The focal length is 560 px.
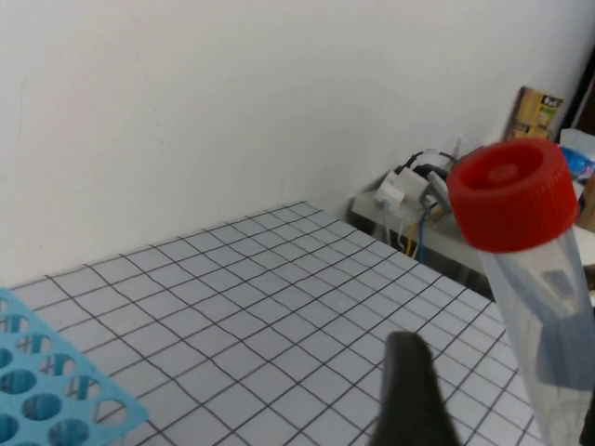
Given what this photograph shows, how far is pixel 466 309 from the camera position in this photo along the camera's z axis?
0.801 meters

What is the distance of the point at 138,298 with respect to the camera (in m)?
0.637

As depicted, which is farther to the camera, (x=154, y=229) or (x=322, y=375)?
(x=154, y=229)

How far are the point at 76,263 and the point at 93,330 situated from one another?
11.7cm

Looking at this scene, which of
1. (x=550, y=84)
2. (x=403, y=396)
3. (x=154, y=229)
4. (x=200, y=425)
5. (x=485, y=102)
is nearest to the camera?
(x=403, y=396)

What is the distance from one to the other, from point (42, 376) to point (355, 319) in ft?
1.274

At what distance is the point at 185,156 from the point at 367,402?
36.9cm

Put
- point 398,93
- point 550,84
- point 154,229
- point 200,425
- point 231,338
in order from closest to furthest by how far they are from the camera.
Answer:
point 200,425
point 231,338
point 154,229
point 398,93
point 550,84

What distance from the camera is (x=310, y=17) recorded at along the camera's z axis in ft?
2.561

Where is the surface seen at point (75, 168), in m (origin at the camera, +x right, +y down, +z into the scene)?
(-0.234, -0.063, 0.596)

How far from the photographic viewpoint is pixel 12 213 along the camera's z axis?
1.844 ft

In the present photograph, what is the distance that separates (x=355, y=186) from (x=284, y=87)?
362mm

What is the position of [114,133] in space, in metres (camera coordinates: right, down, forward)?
(-0.199, -0.103, 0.614)

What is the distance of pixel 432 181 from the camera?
1.157 meters

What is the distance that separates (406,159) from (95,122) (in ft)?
2.650

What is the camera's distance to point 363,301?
752 mm

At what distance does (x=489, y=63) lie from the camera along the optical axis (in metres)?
1.386

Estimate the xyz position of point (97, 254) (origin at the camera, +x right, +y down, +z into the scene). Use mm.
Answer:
(-239, 30, 672)

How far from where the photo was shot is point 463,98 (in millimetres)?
1361

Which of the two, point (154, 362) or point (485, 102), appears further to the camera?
point (485, 102)

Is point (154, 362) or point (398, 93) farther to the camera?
point (398, 93)

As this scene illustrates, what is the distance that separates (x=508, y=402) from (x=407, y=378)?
0.598 meters

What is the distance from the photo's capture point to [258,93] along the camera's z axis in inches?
30.27
